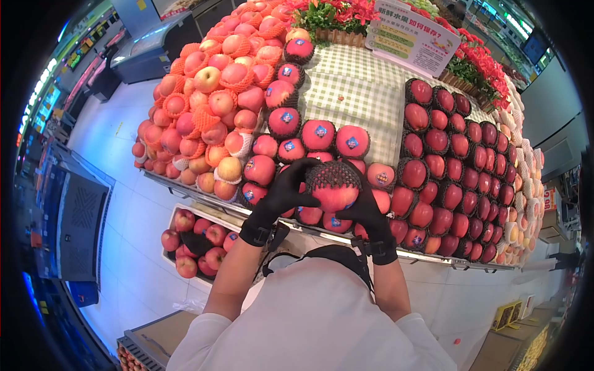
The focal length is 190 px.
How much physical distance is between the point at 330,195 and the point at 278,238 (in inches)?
6.82

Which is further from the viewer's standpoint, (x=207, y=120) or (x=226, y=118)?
(x=226, y=118)

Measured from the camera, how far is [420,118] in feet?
1.684

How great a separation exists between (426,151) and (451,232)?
31.8 centimetres

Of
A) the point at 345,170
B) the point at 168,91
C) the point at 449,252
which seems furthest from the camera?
the point at 449,252

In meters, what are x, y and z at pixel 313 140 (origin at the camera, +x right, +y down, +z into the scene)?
(0.025, -0.154, 0.538)

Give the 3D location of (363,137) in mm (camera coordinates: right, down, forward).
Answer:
(171, -164, 523)

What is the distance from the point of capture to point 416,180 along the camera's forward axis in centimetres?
53.4

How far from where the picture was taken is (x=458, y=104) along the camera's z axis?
497mm

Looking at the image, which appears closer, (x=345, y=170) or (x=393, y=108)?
(x=345, y=170)

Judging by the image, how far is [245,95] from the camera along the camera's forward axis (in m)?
0.526

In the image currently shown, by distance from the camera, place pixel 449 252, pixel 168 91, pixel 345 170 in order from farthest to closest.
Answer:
pixel 449 252, pixel 168 91, pixel 345 170

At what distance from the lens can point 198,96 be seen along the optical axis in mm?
508

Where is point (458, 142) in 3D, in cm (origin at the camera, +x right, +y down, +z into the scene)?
(54.5, -18.5, 49.7)

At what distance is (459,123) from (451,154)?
5.41 inches

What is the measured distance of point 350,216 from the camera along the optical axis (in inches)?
14.78

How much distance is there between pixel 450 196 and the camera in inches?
20.76

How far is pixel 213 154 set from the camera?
598 mm

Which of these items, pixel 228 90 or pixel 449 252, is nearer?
pixel 228 90

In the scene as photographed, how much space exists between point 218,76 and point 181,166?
1.173 feet

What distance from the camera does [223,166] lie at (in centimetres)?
56.1

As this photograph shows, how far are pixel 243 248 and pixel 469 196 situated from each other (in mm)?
778

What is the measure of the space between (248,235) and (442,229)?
24.62 inches
